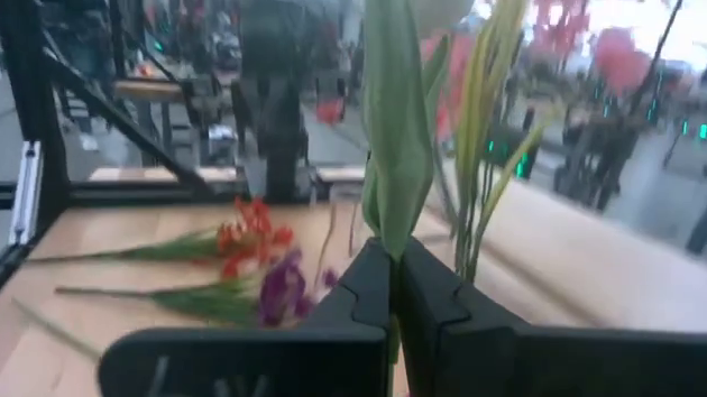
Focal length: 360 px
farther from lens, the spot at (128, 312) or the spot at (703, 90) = The spot at (703, 90)
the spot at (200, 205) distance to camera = 634 millimeters
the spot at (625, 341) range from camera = 34 millimeters
